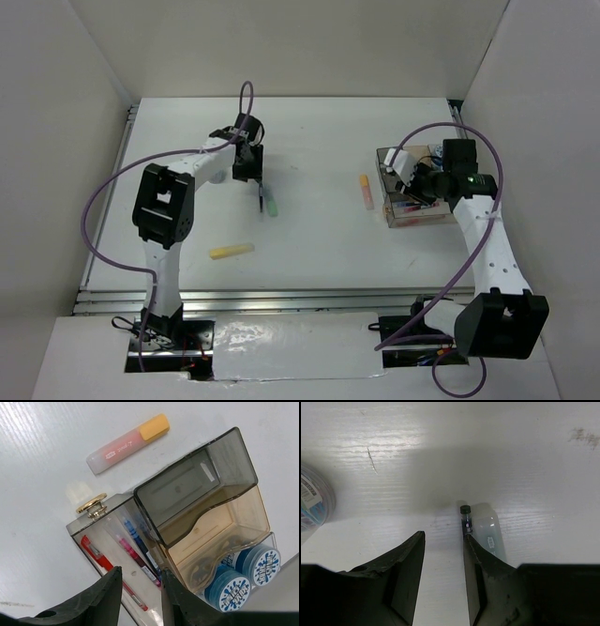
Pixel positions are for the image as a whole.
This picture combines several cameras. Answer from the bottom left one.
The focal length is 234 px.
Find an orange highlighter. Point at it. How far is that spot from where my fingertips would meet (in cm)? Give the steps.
Where the fingertips would meet: pixel (140, 572), depth ≈ 14.9 cm
Orange highlighter: pixel (127, 443), depth ≈ 28.5 cm
Forward = object depth - fingertip depth = 28.5 - 14.9 = 13.6 cm
Right of the fingertips ≈ -2.2 cm
Down from the fingertips ≈ -14.0 cm
Straight-line distance = sqrt(forward^2 + right^2 + down^2) = sqrt(13.6^2 + (-2.2)^2 + (-14.0)^2) = 19.6 cm
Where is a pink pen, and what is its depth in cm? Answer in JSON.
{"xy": [133, 555], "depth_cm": 32.5}
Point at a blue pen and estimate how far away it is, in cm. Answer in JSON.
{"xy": [135, 533], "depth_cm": 31.8}
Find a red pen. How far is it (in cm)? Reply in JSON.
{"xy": [97, 557], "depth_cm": 30.6}
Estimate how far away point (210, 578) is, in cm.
32.6
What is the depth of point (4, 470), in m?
0.250
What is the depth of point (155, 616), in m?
0.371
